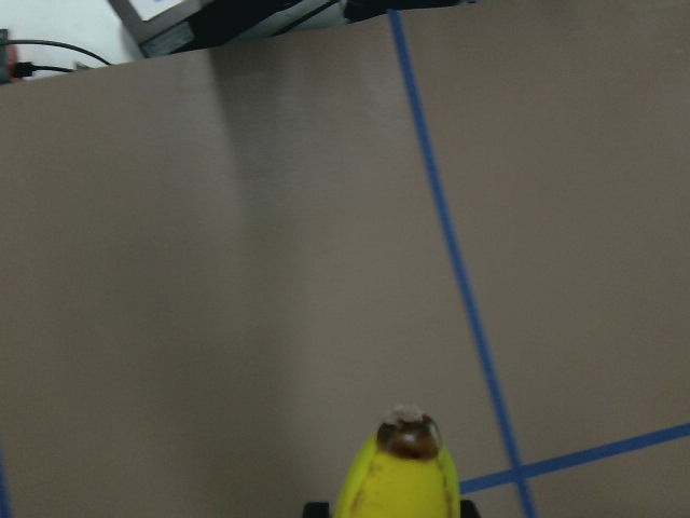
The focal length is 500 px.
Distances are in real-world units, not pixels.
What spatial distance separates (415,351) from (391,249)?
8.4 cm

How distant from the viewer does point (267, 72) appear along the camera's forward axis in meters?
0.426

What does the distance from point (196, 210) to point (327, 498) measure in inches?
10.16

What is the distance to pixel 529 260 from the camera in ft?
1.317

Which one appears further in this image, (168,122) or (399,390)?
(168,122)

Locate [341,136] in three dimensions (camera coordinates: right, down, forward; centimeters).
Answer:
(-0.3, -10.1, 41.8)

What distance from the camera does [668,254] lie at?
39.5cm

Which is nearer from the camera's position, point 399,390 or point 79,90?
point 399,390

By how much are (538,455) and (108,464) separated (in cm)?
34.9

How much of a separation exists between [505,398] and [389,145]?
0.740 feet

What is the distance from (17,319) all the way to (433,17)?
1.437 feet

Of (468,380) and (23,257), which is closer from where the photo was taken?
(468,380)

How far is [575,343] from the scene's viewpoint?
0.395 m

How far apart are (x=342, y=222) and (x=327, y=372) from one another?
0.123 metres

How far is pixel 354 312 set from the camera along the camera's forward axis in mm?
407

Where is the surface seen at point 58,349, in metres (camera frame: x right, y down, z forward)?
(-0.242, 0.078, 0.420)

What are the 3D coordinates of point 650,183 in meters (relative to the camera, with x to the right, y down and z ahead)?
(0.246, -0.059, 0.400)

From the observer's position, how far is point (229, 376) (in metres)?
0.409

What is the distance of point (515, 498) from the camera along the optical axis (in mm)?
389

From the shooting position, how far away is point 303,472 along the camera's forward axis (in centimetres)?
40.0

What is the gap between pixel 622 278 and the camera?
396 millimetres
